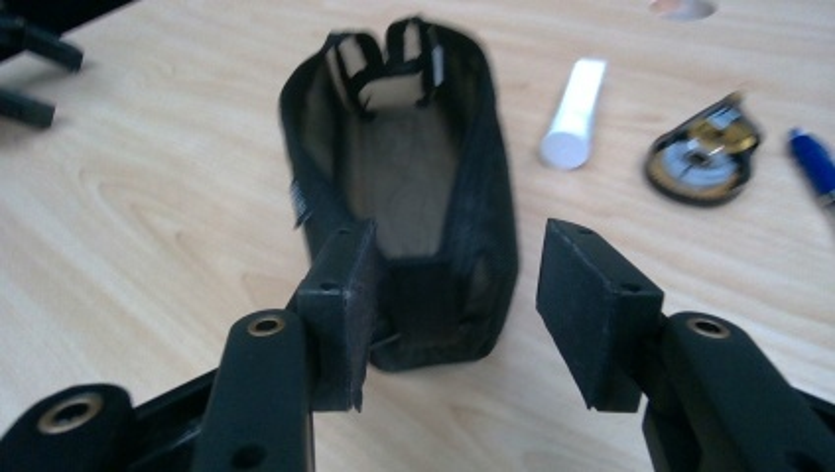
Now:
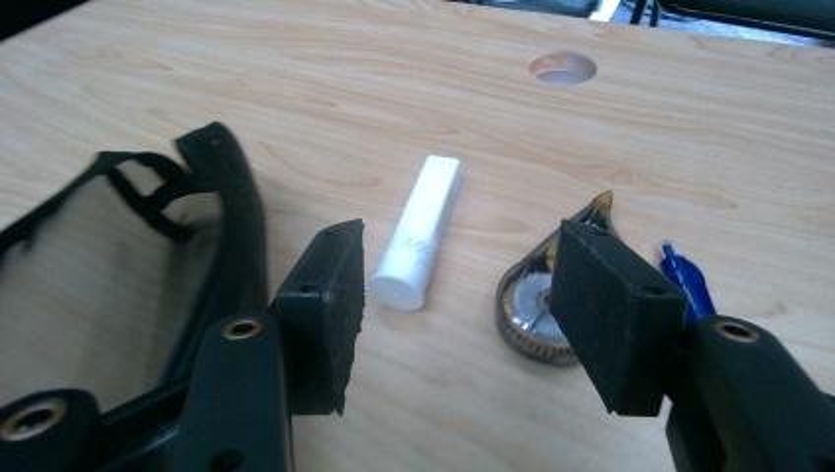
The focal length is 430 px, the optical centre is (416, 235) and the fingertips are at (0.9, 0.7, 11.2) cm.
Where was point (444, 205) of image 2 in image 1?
[598, 93]
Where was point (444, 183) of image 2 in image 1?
[596, 78]
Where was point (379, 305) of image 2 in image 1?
[542, 165]
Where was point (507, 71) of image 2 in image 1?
[629, 11]
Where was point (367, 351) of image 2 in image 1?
[539, 193]
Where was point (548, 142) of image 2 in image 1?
[675, 62]
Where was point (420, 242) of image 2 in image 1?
[585, 114]
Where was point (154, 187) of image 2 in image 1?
[358, 68]
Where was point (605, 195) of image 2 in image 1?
[735, 94]
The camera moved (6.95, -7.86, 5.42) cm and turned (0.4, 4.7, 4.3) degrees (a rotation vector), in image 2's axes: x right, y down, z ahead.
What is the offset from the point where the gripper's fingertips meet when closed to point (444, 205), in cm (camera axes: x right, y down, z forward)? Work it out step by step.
In image 1: (598, 93)
Lens distortion: small
Without the rotation = (598, 93) rotated by (-0.4, -4.7, -4.3) degrees = (547, 89)
Disparity in y = 89 - 205 = -116 px
Pixels from centre = 89 - 235 = -146 px
Depth = (focal length · move down - pixels from centre · move ahead) / disparity = (430 · (-7.86) - (-146) · 5.42) / (-116) = (-3379.8 - (-791.32)) / (-116) = -2588.48 / (-116) = 22.3 cm
Right of the camera = (x - centre x) · depth / focal length = (444 - 416) · 22.3 / 430 = 1.5 cm
Down from the camera = (y - centre y) · depth / focal length = (205 - 235) · 22.3 / 430 = -1.6 cm
From the fingertips = (right, down, depth) - fingertips = (1.5, -1.6, 22.3) - (0.9, 0.7, 11.2) = (0.6, -2.3, 11.1) cm
Is that point where the fingertips would close? no
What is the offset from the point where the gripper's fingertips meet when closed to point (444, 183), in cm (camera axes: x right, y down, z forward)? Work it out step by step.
In image 1: (596, 78)
Lens distortion: small
Without the rotation = (596, 78) rotated by (-0.4, -4.7, -4.3) degrees = (544, 75)
Disparity in y = 75 - 183 = -108 px
Pixels from centre = 75 - 235 = -160 px
Depth = (focal length · move down - pixels from centre · move ahead) / disparity = (430 · (-7.86) - (-160) · 5.42) / (-108) = (-3379.8 - (-867.2)) / (-108) = -2512.6 / (-108) = 23.3 cm
Right of the camera = (x - centre x) · depth / focal length = (444 - 416) · 23.3 / 430 = 1.5 cm
Down from the camera = (y - centre y) · depth / focal length = (183 - 235) · 23.3 / 430 = -2.8 cm
From the fingertips = (right, down, depth) - fingertips = (1.5, -2.8, 23.3) - (0.9, 0.7, 11.2) = (0.6, -3.5, 12.1) cm
Is that point where the fingertips would close? no
